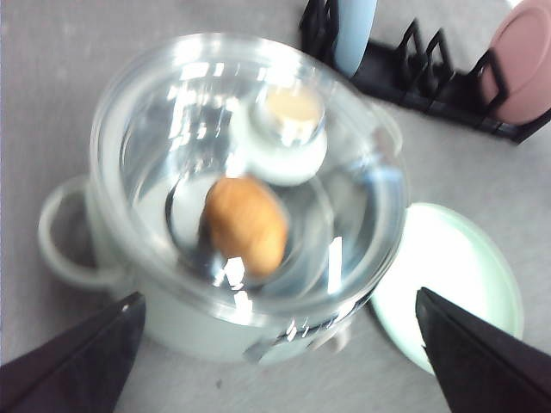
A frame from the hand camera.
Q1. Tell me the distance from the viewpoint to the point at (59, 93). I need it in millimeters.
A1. It's roughly 432 mm from the lens.

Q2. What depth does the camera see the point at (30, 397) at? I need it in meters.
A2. It's roughly 0.07 m from the lens.

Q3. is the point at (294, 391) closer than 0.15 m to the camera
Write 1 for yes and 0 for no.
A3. 0

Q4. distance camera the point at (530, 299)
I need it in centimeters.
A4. I'd estimate 52 cm.

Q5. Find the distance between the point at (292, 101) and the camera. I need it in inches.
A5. 10 in.

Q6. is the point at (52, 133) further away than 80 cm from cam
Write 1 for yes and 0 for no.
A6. 0

